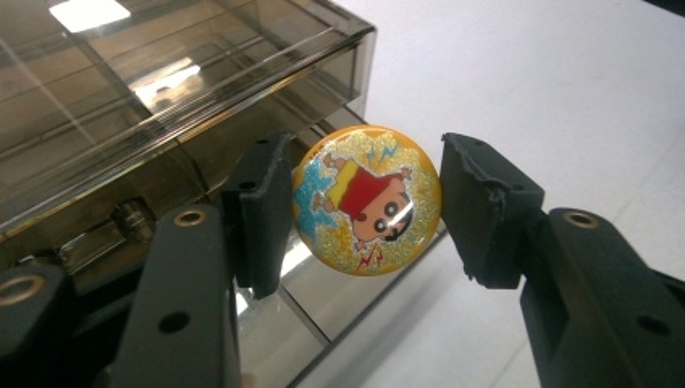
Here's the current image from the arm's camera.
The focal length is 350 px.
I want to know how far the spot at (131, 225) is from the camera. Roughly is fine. The camera is 10 centimeters from the spot at (131, 225).
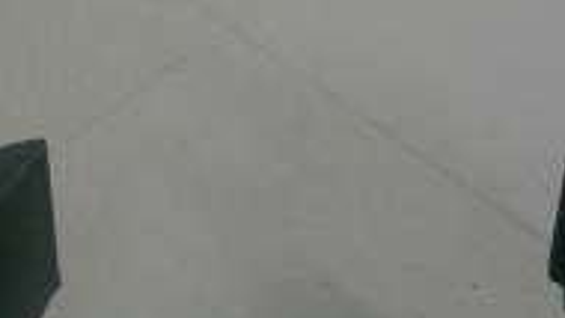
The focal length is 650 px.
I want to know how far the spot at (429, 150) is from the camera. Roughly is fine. The camera is 17 centimeters from the spot at (429, 150).
